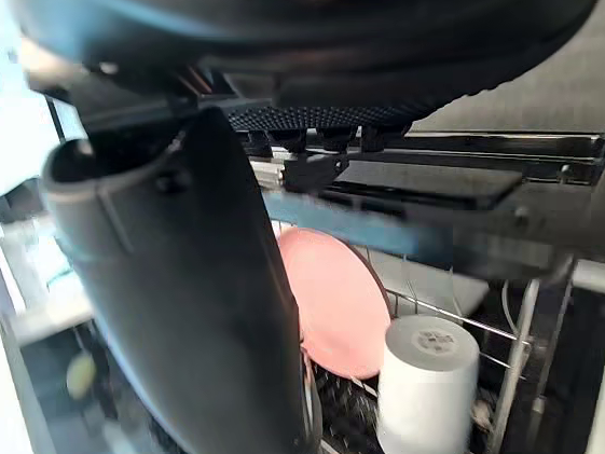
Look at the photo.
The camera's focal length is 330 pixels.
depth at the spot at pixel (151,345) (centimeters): 5.7
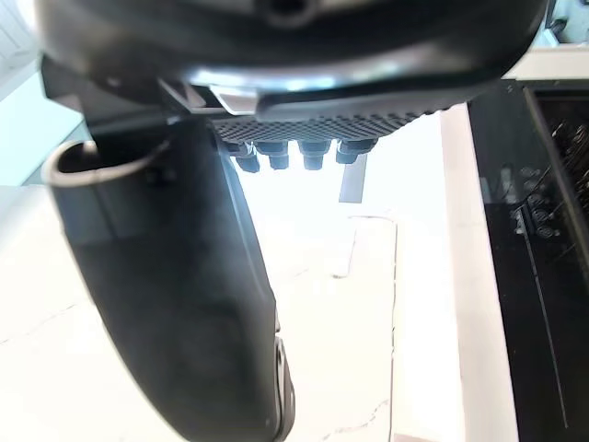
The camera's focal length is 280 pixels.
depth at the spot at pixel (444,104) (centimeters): 6.2
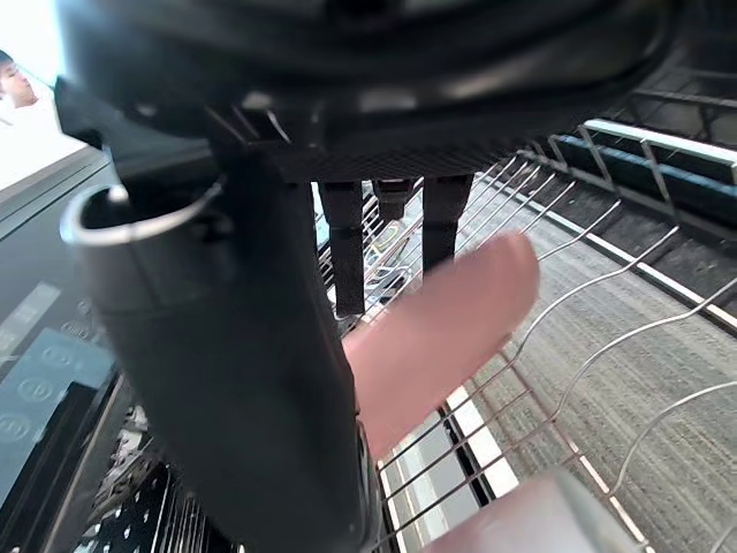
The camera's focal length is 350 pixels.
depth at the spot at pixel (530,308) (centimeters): 10.9
